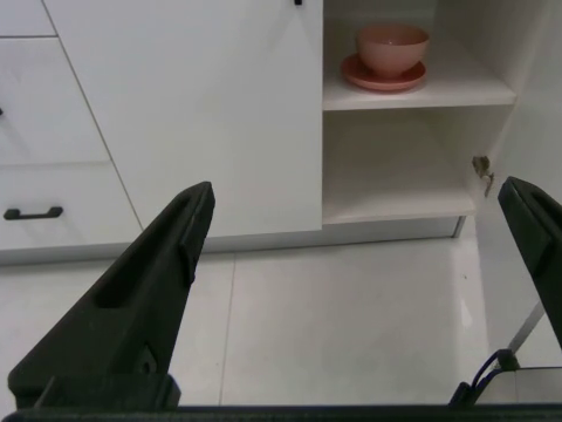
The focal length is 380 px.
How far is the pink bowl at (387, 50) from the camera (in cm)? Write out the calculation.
Real size ~ 12.4 cm
Opposite edges: (358, 50), (424, 50)
Size in pixels = 424 - 358 = 66 px
Depth = focal length * real size / size in pixels = 380 * 12.4 / 66 = 71.4 cm
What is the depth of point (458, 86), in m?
0.754
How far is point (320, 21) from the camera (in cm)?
58.8
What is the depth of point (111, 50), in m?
0.581
